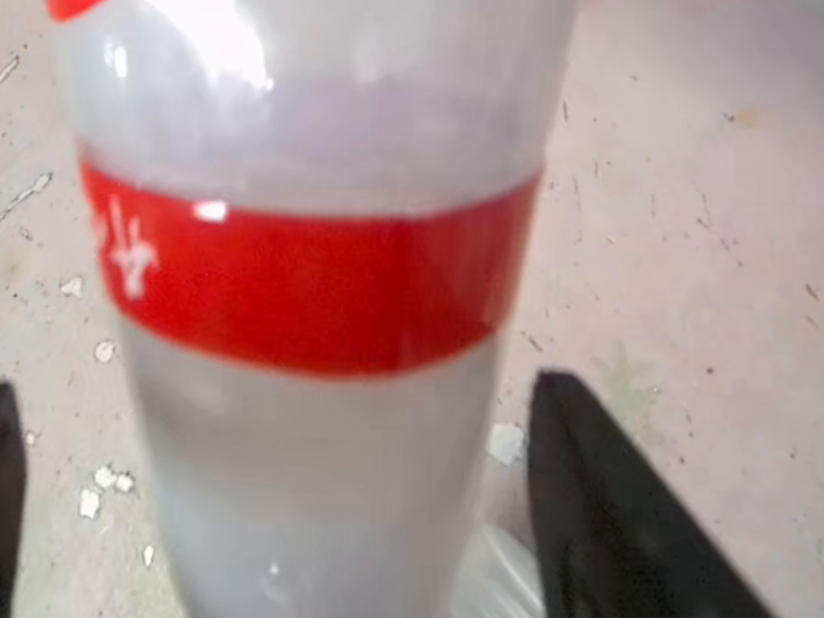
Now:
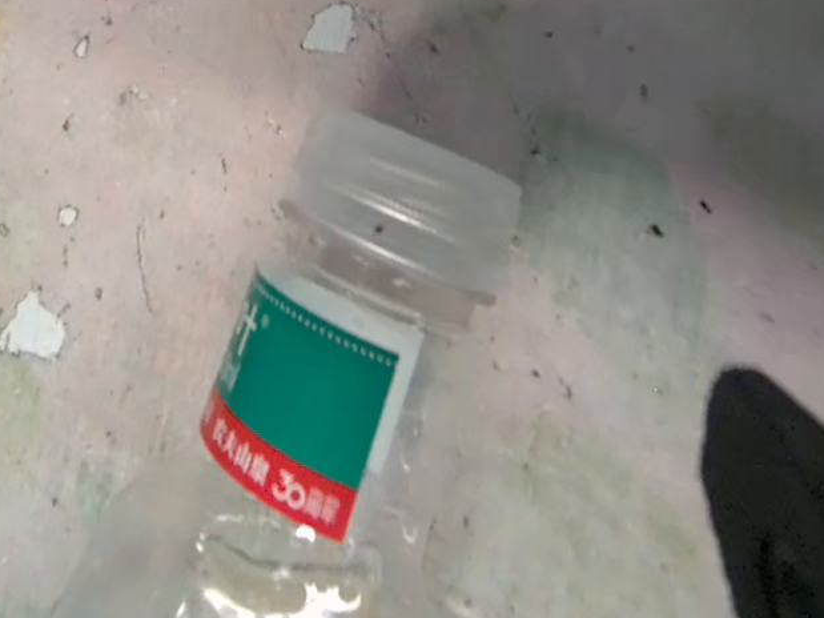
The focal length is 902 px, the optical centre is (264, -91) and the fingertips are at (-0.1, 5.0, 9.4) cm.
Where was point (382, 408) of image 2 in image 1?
out of view
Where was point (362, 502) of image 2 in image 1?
out of view
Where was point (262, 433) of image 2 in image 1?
out of view
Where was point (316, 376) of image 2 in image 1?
out of view
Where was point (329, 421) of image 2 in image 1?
out of view
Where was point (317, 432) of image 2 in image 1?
out of view
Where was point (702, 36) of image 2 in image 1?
[802, 607]
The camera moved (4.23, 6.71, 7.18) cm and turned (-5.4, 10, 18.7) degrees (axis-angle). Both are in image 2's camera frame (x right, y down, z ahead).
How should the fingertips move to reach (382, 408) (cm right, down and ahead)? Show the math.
In image 1: out of view, so can't triangulate
Depth ≈ 14.1 cm
Right of the camera ≈ 1.8 cm
Down from the camera ≈ 7.3 cm
From the fingertips = (right, down, depth) − fingertips = (1.8, 7.3, 14.1) − (-0.1, 5.0, 9.4) = (1.9, 2.3, 4.7) cm
Between the fingers? no
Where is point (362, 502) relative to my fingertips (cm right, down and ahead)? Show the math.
In image 1: out of view, so can't triangulate
Depth ≈ 14.0 cm
Right of the camera ≈ 1.5 cm
Down from the camera ≈ 8.6 cm
From the fingertips = (right, down, depth) − fingertips = (1.5, 8.6, 14.0) − (-0.1, 5.0, 9.4) = (1.6, 3.6, 4.6) cm
Between the fingers? no
